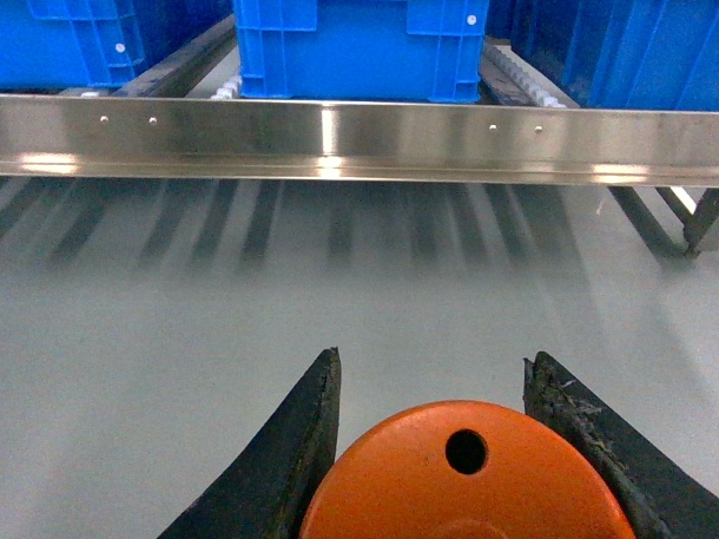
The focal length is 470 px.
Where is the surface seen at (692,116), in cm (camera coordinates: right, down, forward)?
(42.0, -19.4, 59.0)

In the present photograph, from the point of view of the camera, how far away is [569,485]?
0.063 m

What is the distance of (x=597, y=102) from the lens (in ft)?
2.039

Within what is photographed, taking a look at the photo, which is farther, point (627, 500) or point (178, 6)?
point (178, 6)

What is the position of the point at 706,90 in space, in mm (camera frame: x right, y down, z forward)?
(454, -235, 613)

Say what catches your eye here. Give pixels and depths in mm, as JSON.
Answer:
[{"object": "orange cap", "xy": [466, 488], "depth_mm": 63}]

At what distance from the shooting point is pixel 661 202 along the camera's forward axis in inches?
45.92

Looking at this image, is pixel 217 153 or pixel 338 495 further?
pixel 217 153

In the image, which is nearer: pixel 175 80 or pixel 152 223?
pixel 175 80

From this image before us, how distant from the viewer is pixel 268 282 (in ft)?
2.985

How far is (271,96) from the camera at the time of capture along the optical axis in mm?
610

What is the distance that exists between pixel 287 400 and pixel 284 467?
2.0cm

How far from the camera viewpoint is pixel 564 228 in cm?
107.9

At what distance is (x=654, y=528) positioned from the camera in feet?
0.187

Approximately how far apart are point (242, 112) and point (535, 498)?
56.0 centimetres

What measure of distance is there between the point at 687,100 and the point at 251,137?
56.9 centimetres

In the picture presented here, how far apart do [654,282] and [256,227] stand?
33.12 inches

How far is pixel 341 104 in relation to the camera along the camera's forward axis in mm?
541
